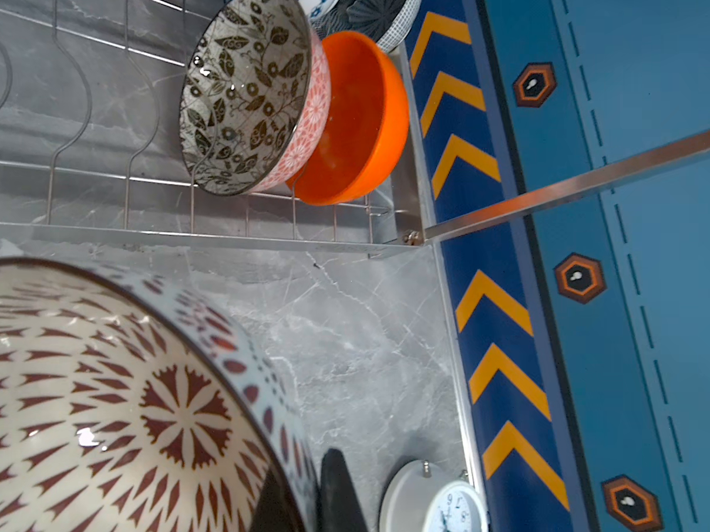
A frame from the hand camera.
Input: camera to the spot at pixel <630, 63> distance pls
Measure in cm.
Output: 38.3 cm
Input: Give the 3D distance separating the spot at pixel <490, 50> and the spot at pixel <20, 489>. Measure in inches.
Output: 21.3 in
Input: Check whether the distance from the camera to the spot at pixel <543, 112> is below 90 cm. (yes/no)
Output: yes
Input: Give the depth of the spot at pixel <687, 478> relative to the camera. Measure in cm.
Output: 37.7 cm
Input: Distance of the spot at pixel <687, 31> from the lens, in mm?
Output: 353 mm
